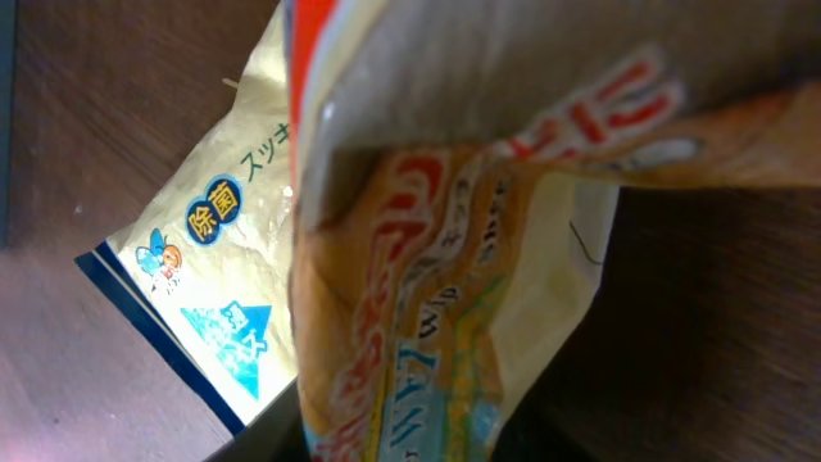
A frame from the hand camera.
Input: To aim straight at the snack bag at (475, 103), how far up or down in the gripper's own frame should the gripper travel, in millimetres? Use a full sentence.
Output: Viewed through the wrist-mounted camera, the snack bag at (475, 103) is displaced vertically from the gripper's boresight by 64 millimeters up.
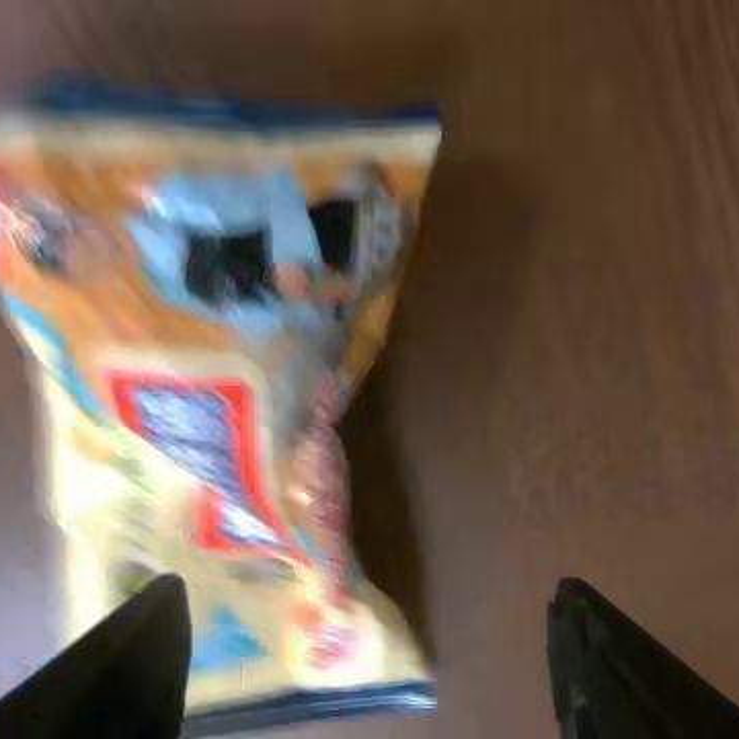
Input: To aim straight at the snack bag at (196, 224), how far up or down in the gripper's own frame should the gripper travel, in millimetres? Use a full sentence.
Output: Viewed through the wrist-mounted camera, the snack bag at (196, 224) is displaced vertically from the gripper's boresight by 35 millimeters up.
